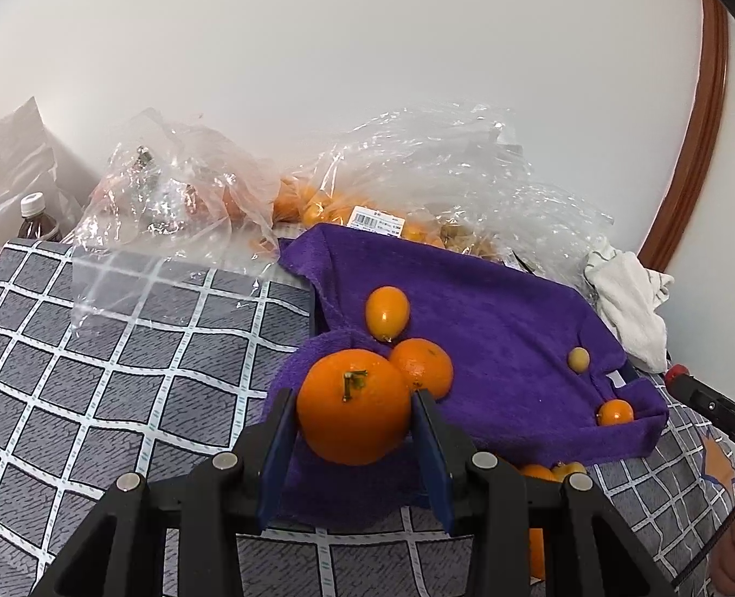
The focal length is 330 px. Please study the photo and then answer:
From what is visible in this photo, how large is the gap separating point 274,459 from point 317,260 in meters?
0.172

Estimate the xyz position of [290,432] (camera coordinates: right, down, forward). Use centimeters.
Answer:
(-2.4, 4.2, 9.7)

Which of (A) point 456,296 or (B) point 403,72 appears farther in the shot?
(B) point 403,72

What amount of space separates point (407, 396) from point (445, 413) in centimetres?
9.5

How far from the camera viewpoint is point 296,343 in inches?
8.37

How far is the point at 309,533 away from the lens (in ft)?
0.382

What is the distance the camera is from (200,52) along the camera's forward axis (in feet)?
0.975

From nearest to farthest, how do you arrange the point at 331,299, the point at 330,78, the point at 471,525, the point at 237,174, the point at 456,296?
the point at 471,525 < the point at 331,299 < the point at 237,174 < the point at 456,296 < the point at 330,78

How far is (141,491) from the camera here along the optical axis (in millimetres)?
56

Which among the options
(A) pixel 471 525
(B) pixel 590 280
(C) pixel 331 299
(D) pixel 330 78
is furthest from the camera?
(B) pixel 590 280

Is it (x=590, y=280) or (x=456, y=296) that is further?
(x=590, y=280)

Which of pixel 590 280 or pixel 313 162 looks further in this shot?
pixel 590 280

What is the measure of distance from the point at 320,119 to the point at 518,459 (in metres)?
0.410

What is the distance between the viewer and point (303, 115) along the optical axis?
1.211 ft

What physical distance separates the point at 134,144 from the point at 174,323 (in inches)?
7.97

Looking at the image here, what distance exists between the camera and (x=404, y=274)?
0.305 meters

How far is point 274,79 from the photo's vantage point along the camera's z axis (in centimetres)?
33.9

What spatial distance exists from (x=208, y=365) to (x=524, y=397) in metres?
0.222

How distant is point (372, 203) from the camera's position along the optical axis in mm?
373

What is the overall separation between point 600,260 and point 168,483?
25.19 inches

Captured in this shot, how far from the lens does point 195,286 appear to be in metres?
0.217

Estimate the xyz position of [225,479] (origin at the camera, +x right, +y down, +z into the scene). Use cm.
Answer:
(-3.3, 4.3, 6.5)

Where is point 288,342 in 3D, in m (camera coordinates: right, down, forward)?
(-0.051, 0.029, 0.211)
